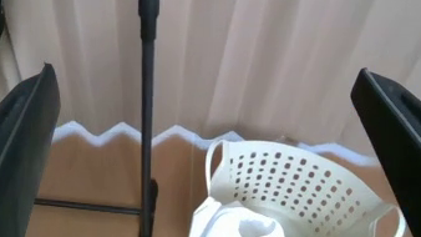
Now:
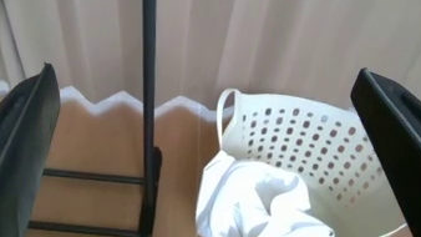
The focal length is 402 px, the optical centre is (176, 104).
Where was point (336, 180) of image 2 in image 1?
[315, 214]
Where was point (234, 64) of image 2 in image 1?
[225, 103]
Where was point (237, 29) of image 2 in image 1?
[227, 74]
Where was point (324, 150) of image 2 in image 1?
[303, 188]
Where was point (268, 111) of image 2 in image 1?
[253, 154]
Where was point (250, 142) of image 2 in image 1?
[238, 180]
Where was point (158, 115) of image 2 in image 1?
[155, 144]
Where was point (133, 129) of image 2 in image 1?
[132, 159]
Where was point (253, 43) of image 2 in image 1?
[242, 86]
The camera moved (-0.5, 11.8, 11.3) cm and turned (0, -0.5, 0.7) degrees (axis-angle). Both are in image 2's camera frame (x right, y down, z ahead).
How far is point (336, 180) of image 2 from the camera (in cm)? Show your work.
Same point in image 1: (315, 214)
Lens distortion: small
Corrected for the turn = (315, 214) rotated by (0, 0.5, -0.7) degrees = (320, 213)
Shift in y = 213 − 180 = 33 px
Pixels from centre = 213 − 104 = 109 px
Depth = (focal length × move down − pixels from centre × move ahead) / shift = (402 × 11.8 − 109 × 11.3) / 33 = (4743.6 − 1231.7) / 33 = 3511.9 / 33 = 106.4 cm
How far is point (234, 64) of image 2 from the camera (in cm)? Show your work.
Same point in image 1: (225, 103)
Lens distortion: small
Corrected for the turn = (225, 103) rotated by (0, 0.5, -0.7) degrees = (229, 102)
Shift in y = 102 − 64 = 38 px
Pixels from centre = 102 − 104 = -2 px
Depth = (focal length × move down − pixels from centre × move ahead) / shift = (402 × 11.8 − (-2) × 11.3) / 38 = (4743.6 − (-22.6)) / 38 = 4766.2 / 38 = 125.4 cm
